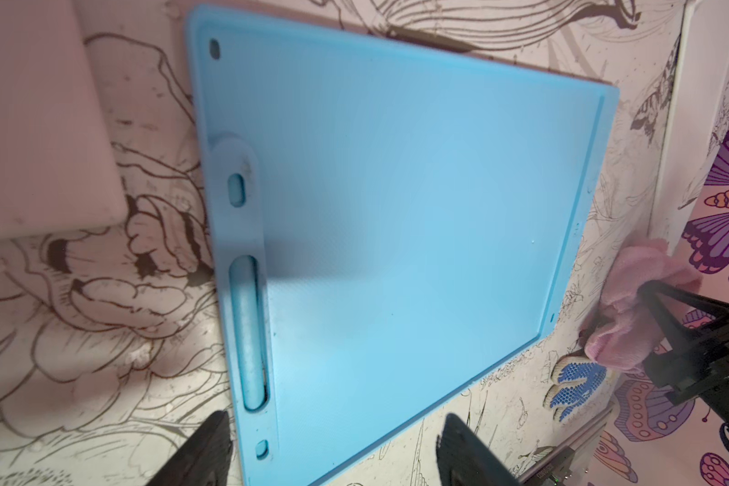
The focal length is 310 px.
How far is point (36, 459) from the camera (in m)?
0.091
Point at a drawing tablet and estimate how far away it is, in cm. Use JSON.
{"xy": [402, 166], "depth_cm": 13.1}
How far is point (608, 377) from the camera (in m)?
0.486
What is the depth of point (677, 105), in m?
0.287
